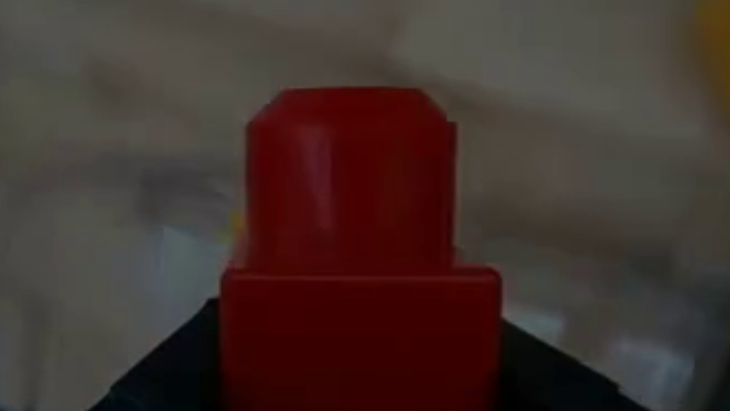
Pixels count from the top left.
- the red block @ (352,387) vs pixel (290,60) farther: pixel (290,60)
- farther from camera (pixel (319,266) vs pixel (622,127)): pixel (622,127)
- pixel (306,336) range from camera: 8.0cm
- real distance the red block @ (352,387) to pixel (622,127): 22.8cm
- depth at pixel (702,396): 30.9cm
- spatial distance pixel (713,292) to pixel (290,60): 18.8cm
